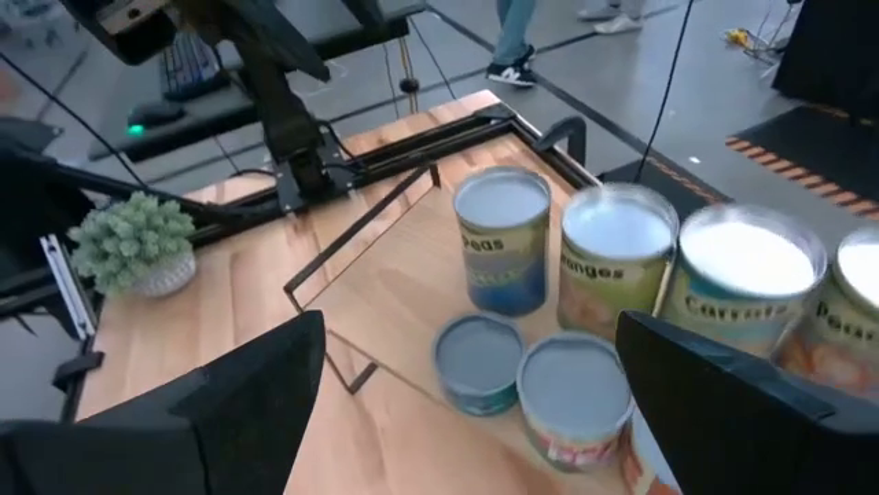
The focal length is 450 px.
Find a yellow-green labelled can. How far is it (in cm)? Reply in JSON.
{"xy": [618, 217], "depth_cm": 27.8}
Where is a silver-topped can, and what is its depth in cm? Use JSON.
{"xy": [501, 197], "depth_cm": 31.0}
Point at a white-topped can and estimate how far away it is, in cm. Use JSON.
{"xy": [751, 256], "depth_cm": 23.8}
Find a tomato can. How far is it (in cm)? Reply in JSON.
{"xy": [574, 396], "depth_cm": 24.4}
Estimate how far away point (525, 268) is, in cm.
31.3
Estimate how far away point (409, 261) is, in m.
0.42
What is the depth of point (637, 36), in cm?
295.9
